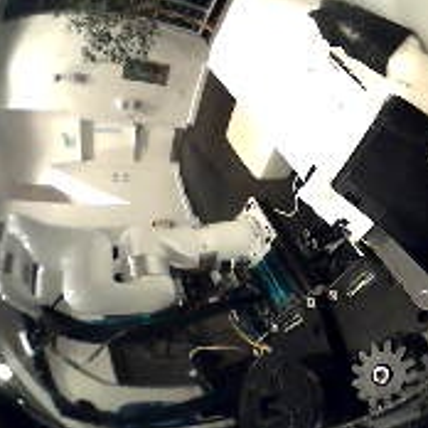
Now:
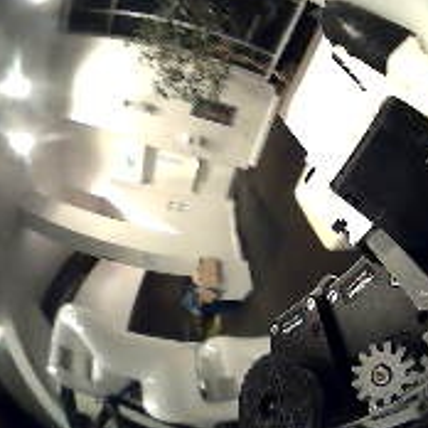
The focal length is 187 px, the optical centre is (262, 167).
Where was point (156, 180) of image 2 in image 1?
[96, 155]
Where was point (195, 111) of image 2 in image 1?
[126, 74]
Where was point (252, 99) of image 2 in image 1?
[184, 55]
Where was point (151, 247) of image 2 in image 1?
[102, 222]
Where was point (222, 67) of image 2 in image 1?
[150, 24]
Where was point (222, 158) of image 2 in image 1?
[160, 120]
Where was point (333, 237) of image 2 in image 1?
[260, 167]
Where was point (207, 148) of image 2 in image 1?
[143, 111]
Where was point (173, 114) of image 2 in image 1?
[104, 80]
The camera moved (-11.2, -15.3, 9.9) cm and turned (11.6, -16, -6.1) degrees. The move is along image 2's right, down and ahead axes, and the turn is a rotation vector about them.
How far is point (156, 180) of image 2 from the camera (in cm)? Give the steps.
Same point in image 1: (96, 155)
Lens distortion: too large to triangulate
Depth: about 390.9 cm
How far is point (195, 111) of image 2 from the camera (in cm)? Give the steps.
Same point in image 1: (126, 74)
Lens distortion: too large to triangulate
Depth: about 305.3 cm
